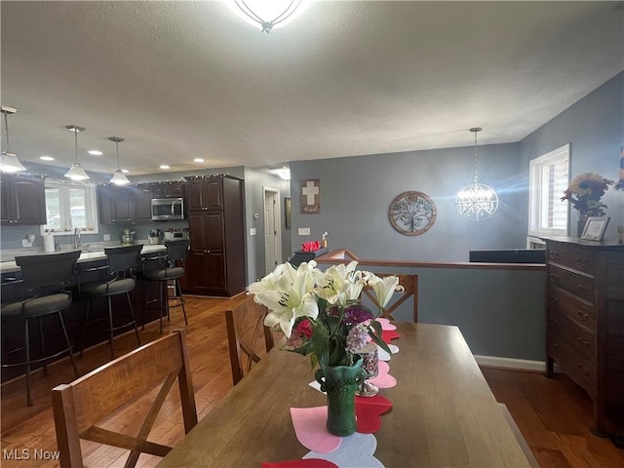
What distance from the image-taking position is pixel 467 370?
1151 mm

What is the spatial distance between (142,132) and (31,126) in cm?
105

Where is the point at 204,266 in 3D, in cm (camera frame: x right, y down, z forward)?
(-191, 58, 520)

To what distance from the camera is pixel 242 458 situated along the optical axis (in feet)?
2.42

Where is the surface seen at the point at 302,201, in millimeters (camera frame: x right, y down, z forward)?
(-165, -580, 5211)

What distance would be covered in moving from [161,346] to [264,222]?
5448mm

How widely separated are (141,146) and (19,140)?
1356 millimetres

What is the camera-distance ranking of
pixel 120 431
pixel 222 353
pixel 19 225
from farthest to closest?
1. pixel 19 225
2. pixel 222 353
3. pixel 120 431

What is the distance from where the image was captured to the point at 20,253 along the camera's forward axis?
14.6 feet

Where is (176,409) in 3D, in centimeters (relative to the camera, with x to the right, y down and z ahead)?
(-96, 126, 209)

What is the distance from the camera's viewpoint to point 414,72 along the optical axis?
2.11 m

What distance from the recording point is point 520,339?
2580mm

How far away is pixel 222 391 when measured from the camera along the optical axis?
7.68 ft

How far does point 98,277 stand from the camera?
3.18m

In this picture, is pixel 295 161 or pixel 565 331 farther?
pixel 295 161

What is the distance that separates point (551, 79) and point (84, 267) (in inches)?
177

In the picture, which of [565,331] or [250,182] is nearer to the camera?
[565,331]

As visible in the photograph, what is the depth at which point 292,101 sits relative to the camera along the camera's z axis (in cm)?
259

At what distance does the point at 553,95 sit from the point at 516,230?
2.22 metres

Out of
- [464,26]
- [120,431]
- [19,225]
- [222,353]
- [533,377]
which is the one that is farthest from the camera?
[19,225]

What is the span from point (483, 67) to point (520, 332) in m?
2.19

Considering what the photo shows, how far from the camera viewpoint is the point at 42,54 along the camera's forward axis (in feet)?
5.82

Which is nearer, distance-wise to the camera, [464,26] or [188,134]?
[464,26]
